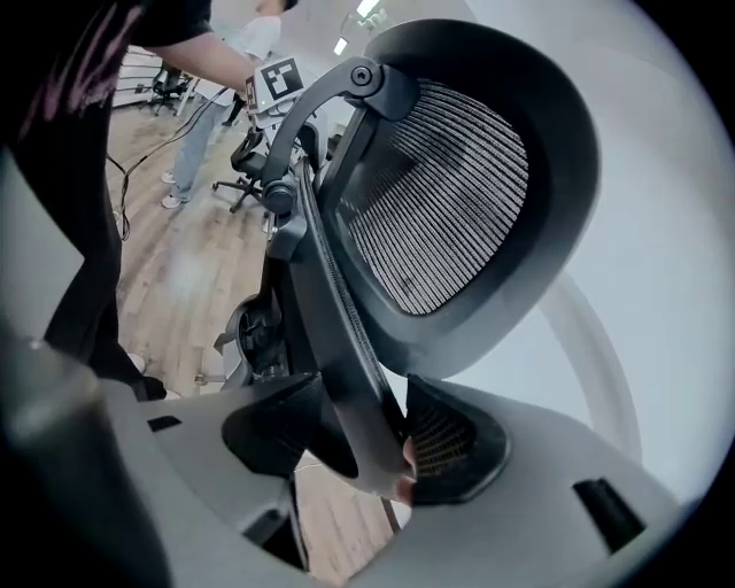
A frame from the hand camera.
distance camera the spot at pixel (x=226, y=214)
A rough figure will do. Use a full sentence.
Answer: The spot at pixel (x=226, y=214) has a depth from the camera of 126 cm.
